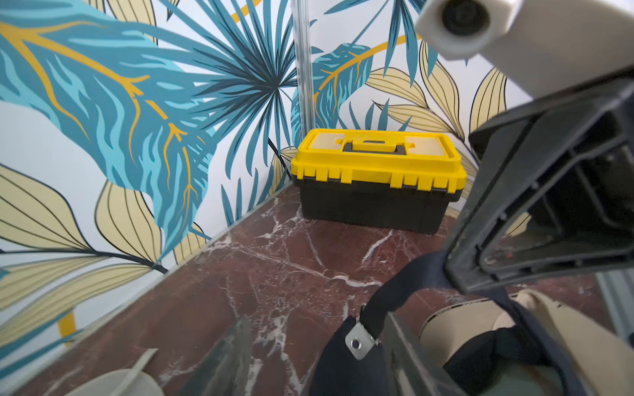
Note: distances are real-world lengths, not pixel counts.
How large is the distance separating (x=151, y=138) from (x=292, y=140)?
0.41 metres

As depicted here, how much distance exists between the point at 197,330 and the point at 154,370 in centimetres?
6.7

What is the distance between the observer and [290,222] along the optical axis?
0.58 metres

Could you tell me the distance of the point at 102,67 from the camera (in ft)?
1.10

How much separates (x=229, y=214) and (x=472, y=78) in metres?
0.64

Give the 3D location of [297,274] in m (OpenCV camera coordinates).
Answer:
(-0.038, 0.147, 0.450)

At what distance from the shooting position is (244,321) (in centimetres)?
9.1

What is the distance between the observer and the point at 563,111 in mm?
93

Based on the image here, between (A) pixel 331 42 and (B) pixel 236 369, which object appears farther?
(A) pixel 331 42

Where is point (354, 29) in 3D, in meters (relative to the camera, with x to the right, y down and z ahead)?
(0.095, -0.395, 0.559)

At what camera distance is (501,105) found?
46.4 centimetres

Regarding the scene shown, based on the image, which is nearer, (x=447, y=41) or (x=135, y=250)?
(x=447, y=41)

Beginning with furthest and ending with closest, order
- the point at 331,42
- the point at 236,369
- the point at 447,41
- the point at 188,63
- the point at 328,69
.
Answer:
1. the point at 328,69
2. the point at 331,42
3. the point at 188,63
4. the point at 447,41
5. the point at 236,369

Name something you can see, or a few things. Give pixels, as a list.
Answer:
- buckle (359, 340)

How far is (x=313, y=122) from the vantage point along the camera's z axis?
2.474 feet

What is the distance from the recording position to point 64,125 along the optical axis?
318mm

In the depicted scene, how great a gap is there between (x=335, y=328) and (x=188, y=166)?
1.384ft

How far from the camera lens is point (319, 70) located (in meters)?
0.67
